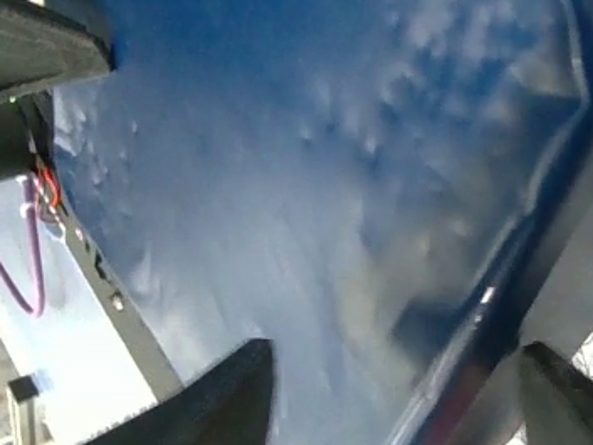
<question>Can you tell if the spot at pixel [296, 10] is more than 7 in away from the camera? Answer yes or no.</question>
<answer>no</answer>
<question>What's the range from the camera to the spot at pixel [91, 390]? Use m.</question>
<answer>around 0.647 m</answer>
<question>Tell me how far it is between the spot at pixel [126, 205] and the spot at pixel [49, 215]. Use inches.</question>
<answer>around 13.1 in</answer>
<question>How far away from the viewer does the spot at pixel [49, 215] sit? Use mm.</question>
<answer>around 549 mm</answer>
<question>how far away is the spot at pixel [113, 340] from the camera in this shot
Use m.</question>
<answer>around 0.533 m</answer>
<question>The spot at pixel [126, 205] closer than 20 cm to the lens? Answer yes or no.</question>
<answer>no</answer>
